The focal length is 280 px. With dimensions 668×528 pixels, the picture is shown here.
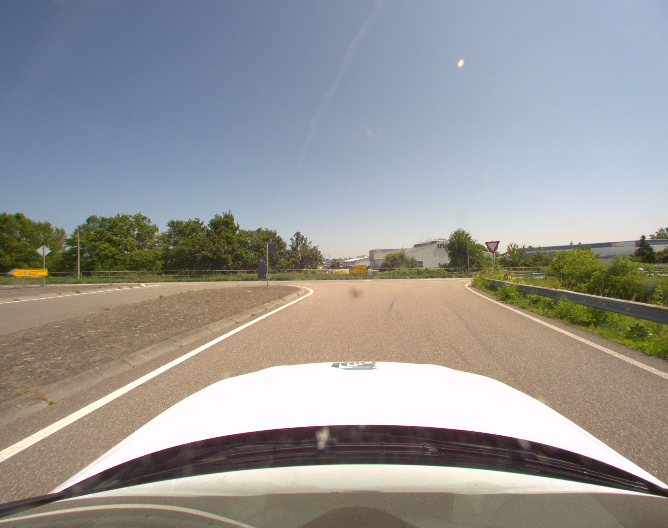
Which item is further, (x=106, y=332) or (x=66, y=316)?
(x=66, y=316)

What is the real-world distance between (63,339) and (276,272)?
32.9m

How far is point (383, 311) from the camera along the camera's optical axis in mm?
8220

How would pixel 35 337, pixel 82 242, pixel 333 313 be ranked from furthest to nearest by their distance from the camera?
1. pixel 82 242
2. pixel 333 313
3. pixel 35 337

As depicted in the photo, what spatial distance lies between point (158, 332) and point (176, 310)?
280 cm

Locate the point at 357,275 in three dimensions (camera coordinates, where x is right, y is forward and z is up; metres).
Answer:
(2.99, 34.60, -1.40)

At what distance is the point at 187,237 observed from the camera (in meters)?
39.0

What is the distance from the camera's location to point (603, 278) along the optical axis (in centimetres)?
1152

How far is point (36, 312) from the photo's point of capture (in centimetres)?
943

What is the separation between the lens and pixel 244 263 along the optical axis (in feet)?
124

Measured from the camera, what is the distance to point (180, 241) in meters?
39.1

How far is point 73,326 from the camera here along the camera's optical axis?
6.40 metres

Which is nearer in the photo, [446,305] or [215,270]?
[446,305]

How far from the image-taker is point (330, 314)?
7.98m

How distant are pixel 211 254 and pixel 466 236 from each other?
35361 millimetres

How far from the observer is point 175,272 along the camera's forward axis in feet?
121

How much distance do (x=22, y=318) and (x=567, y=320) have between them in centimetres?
1469

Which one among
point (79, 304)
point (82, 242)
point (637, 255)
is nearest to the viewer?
point (79, 304)

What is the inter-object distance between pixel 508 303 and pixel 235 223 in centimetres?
3737

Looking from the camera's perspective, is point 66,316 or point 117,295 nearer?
point 66,316

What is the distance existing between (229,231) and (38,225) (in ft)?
80.7

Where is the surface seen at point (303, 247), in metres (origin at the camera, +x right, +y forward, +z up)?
(-4.46, 41.89, 2.47)

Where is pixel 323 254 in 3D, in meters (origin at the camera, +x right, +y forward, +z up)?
(-1.50, 41.15, 1.42)
